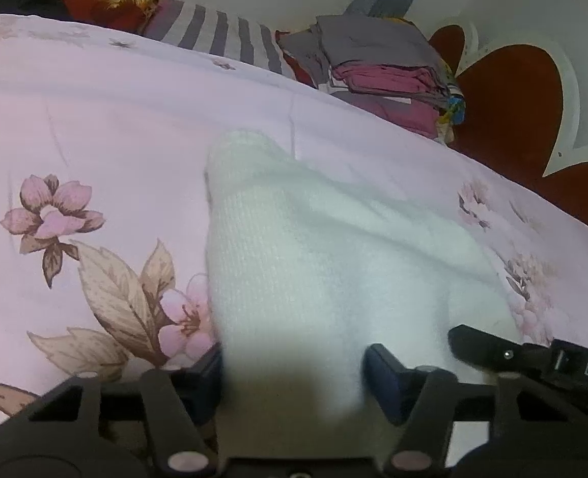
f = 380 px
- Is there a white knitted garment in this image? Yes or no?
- Yes.
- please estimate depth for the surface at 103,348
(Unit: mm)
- 131 mm.
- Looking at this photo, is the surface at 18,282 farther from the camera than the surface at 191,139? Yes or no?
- No.
